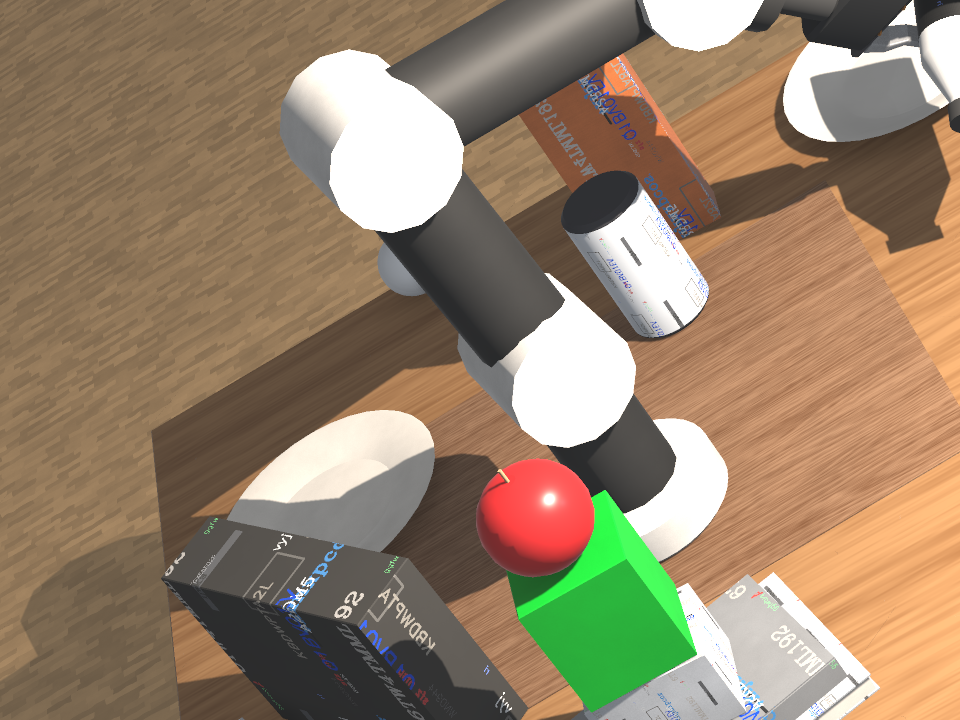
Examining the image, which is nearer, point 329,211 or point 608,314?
point 608,314

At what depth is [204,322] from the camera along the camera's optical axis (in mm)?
4091

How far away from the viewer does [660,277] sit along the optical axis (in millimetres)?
2263

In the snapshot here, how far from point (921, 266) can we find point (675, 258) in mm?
189

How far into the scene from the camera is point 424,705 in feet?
6.59

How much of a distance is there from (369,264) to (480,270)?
1994 mm

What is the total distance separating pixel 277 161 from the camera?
4308 mm

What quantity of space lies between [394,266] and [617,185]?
0.30m

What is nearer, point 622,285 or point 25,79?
point 622,285

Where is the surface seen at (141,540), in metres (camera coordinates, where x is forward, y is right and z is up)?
(3.785, -0.425, -0.226)

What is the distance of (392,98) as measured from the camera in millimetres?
1894

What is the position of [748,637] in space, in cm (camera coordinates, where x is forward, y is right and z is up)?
(195.5, 17.4, -18.0)

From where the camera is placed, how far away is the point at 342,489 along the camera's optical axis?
2.38m

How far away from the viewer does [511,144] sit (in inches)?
157.36

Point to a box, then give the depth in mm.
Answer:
(335,629), 1993 mm

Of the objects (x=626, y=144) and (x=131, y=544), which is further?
(x=131, y=544)

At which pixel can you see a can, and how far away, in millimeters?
[635, 254], 2247 millimeters

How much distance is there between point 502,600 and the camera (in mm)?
2174

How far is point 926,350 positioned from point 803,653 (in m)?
0.30
